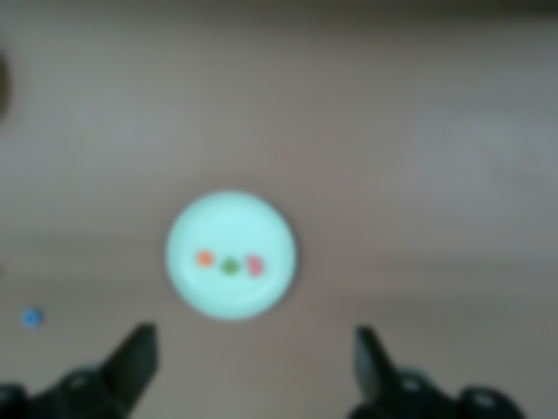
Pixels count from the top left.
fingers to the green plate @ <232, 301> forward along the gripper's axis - 36.9 centimeters.
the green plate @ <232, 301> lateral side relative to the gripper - Left.
